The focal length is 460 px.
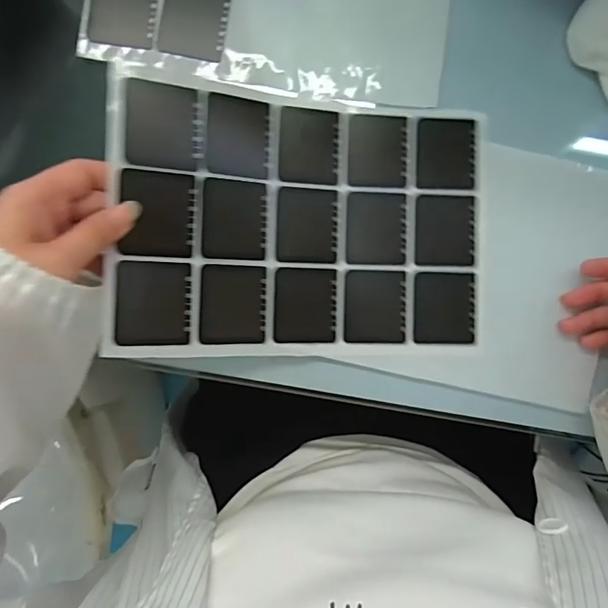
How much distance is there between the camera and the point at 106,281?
29.9 centimetres

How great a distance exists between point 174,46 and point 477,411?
357 millimetres

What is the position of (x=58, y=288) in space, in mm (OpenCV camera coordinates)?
(-132, -9, 252)

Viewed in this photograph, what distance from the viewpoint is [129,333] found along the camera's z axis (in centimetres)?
30.3

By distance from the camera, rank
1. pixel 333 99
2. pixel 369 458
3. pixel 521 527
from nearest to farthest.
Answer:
1. pixel 521 527
2. pixel 333 99
3. pixel 369 458

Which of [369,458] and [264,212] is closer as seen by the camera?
[264,212]

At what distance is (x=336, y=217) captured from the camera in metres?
0.345

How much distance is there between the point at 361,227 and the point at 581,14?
0.760 feet

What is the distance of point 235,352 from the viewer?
0.331 metres

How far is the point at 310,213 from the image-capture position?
341 millimetres

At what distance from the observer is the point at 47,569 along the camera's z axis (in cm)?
69.8

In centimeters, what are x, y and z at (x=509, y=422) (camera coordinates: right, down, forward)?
(15.3, 8.7, 34.5)

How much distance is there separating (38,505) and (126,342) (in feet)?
1.836

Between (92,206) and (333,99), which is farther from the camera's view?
(333,99)

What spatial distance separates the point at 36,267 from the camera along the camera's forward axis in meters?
0.242

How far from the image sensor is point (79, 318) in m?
0.273

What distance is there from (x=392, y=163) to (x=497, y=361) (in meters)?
0.170

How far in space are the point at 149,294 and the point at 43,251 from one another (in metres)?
0.075

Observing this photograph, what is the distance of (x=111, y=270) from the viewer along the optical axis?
0.985 feet

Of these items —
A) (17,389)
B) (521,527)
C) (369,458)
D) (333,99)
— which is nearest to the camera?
(17,389)

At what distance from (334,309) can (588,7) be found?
0.294 meters

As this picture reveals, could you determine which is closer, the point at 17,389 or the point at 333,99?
the point at 17,389

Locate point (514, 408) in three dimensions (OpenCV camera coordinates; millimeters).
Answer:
(156, 77, 345)
